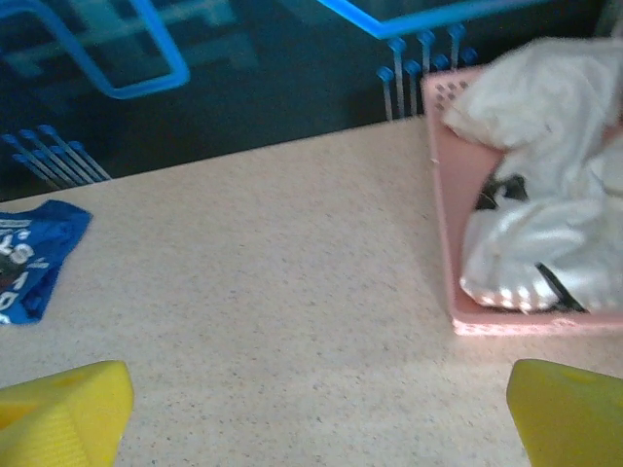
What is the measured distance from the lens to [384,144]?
22.01 inches

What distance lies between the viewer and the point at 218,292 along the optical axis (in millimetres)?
500

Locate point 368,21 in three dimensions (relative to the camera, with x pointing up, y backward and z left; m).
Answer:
(0.261, -0.458, -0.067)

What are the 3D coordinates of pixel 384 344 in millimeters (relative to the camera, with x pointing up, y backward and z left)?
(-117, -414, -77)

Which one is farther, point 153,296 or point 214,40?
point 153,296

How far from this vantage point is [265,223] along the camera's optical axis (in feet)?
1.77

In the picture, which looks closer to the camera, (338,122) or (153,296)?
(153,296)

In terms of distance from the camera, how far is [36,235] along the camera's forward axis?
0.60m

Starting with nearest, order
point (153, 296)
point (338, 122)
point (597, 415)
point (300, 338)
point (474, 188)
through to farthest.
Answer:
1. point (597, 415)
2. point (300, 338)
3. point (474, 188)
4. point (153, 296)
5. point (338, 122)

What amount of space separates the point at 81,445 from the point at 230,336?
0.40m

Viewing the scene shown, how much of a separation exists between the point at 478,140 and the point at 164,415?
0.52m

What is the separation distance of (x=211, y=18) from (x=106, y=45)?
14.3 centimetres

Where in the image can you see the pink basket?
(446, 224)

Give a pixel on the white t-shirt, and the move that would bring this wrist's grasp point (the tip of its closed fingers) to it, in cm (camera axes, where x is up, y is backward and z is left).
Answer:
(545, 107), offset (18.6, -34.7, -27.0)

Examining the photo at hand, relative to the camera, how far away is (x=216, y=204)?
1.903ft

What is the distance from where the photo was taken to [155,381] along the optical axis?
0.46m

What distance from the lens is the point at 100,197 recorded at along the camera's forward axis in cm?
65.8

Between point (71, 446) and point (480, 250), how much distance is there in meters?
0.40

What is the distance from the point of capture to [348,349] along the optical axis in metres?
0.42
